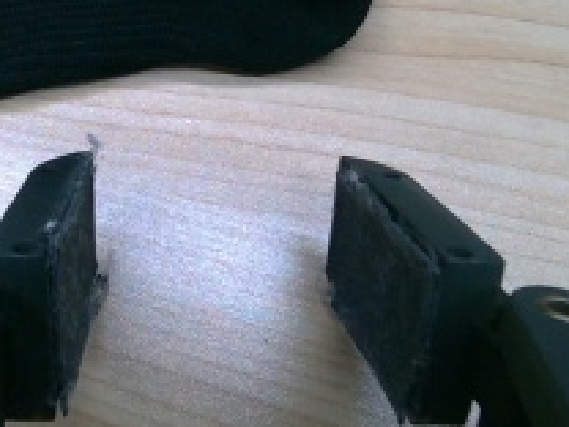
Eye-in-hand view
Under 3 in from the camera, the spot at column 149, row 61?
No
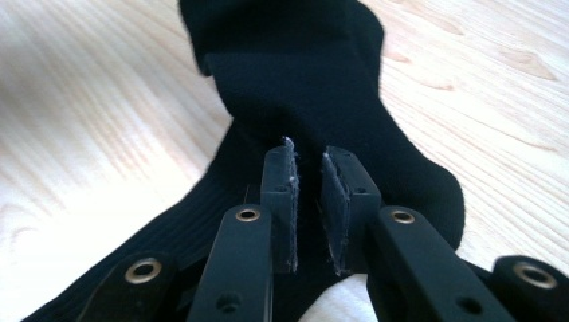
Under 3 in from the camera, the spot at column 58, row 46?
No
